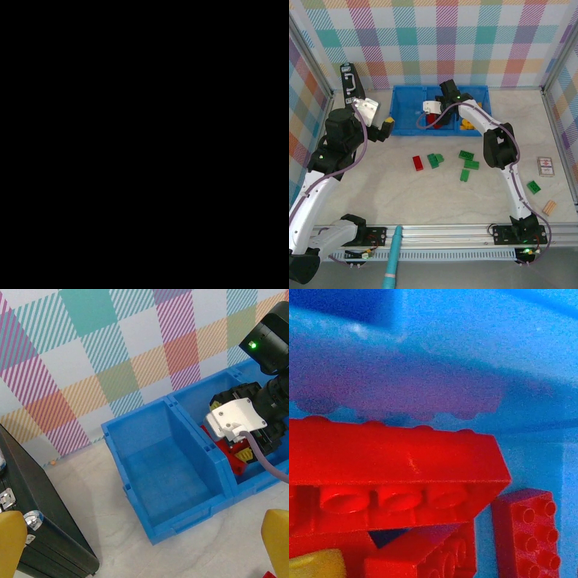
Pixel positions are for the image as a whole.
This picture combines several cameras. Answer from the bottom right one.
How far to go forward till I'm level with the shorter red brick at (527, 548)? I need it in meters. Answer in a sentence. Ignoring sideways offset, the shorter red brick at (527, 548) is ahead of the fingertips along the gripper's axis by 0.052 m.
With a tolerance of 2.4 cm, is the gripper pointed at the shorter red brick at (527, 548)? no
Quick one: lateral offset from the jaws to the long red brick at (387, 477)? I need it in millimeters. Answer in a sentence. The off-center distance of the long red brick at (387, 477) from the gripper centerline is 19 mm to the left.
